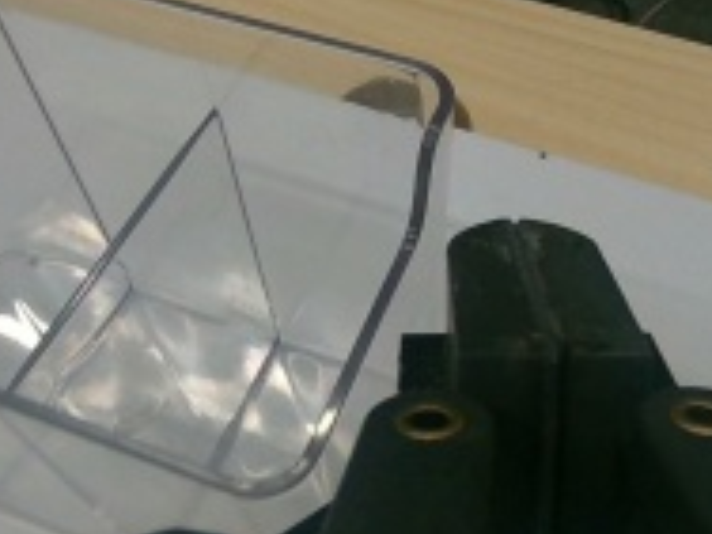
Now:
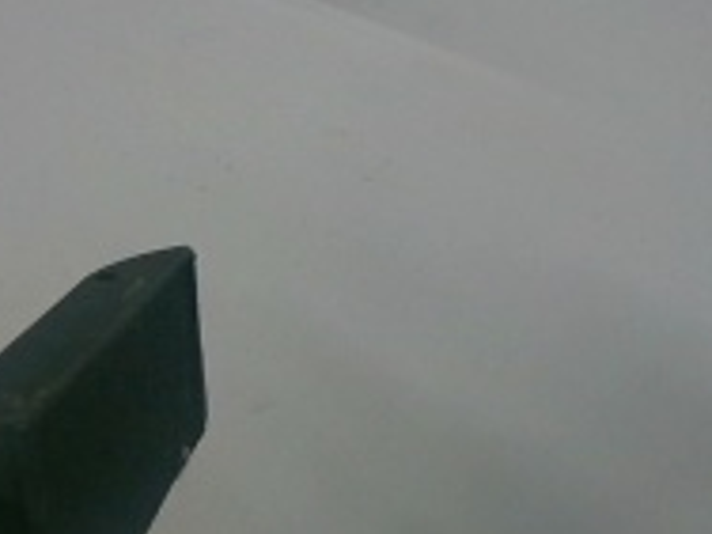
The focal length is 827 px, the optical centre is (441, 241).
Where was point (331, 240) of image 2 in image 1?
out of view
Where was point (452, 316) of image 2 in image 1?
out of view
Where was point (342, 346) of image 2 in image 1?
out of view
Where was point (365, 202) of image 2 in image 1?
out of view
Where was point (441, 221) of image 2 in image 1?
out of view
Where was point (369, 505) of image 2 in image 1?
out of view
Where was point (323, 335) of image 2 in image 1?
out of view
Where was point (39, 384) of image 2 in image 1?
on the gripper
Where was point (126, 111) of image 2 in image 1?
out of view
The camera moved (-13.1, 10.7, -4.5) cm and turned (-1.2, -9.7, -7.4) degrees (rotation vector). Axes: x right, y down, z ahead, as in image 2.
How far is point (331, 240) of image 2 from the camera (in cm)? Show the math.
Match in image 1: out of view, so can't triangulate
Depth by eye ≈ 19.7 cm
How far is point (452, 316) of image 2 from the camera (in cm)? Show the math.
Match in image 1: out of view, so can't triangulate
Depth by eye ≈ 18.4 cm
